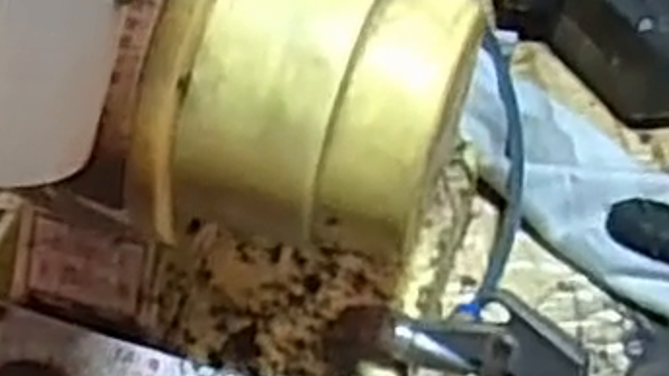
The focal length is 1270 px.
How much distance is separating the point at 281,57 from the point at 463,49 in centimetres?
5.6

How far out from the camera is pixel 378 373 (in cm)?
47.6

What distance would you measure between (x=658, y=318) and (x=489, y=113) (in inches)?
4.92

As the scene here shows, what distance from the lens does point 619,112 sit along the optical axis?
0.618 metres

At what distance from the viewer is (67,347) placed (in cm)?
45.6

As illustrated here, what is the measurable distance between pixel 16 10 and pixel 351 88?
0.483 ft

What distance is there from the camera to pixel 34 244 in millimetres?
463

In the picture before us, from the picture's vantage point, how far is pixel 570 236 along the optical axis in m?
0.567

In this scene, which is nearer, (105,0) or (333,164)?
(105,0)

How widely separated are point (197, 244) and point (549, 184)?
6.55 inches

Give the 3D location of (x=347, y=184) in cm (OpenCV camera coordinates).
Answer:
(0.4, -0.1, 38.0)

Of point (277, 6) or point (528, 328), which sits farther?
point (528, 328)

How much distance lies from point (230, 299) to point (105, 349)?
59 millimetres

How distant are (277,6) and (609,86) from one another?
0.288 meters

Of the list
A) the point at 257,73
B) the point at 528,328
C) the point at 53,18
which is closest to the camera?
the point at 53,18

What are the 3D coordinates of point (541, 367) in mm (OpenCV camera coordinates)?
(73, 63, 444)

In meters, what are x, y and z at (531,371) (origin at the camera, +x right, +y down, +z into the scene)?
(0.069, 0.064, 0.445)

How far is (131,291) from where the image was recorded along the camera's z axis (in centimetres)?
46.0

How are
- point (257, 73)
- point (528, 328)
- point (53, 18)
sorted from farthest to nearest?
point (528, 328) > point (257, 73) > point (53, 18)

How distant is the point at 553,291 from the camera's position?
56.6cm

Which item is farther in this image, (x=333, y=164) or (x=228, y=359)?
(x=228, y=359)

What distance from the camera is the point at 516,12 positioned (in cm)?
63.8

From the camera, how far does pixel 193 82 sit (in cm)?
37.6
